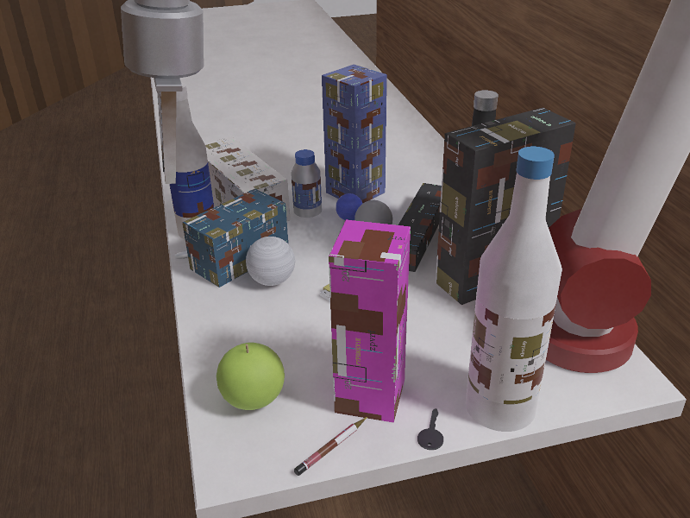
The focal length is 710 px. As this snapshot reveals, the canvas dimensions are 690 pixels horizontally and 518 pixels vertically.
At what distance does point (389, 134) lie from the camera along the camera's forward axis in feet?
4.55

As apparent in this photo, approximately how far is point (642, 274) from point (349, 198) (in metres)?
0.47

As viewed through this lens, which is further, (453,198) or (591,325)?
(453,198)

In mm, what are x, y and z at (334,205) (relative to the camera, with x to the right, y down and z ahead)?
(-18, -86, 1155)

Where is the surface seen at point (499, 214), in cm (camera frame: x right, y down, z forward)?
(19.2, -5.5, 87.9)

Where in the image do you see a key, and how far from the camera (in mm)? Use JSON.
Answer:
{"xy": [430, 434], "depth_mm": 740}

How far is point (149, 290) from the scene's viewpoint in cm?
244.3

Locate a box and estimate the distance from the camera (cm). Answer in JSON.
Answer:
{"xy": [369, 318], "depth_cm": 68.8}

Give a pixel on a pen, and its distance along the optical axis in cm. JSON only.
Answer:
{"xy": [328, 447], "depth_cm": 72.2}

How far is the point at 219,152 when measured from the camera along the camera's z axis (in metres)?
1.16

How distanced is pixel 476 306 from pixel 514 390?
0.312 ft

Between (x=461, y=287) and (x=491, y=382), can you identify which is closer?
(x=491, y=382)

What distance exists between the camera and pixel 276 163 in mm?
1289

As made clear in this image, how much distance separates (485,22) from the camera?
1598 millimetres

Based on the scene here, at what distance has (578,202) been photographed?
1337 mm

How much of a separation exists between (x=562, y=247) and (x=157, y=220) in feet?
7.48

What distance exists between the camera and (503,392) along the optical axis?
2.348 feet

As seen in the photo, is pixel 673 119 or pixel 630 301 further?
pixel 630 301

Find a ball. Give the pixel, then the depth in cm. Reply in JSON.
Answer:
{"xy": [348, 206], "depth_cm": 108.5}

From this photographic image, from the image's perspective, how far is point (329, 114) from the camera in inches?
43.39

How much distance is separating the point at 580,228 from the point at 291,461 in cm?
39.5
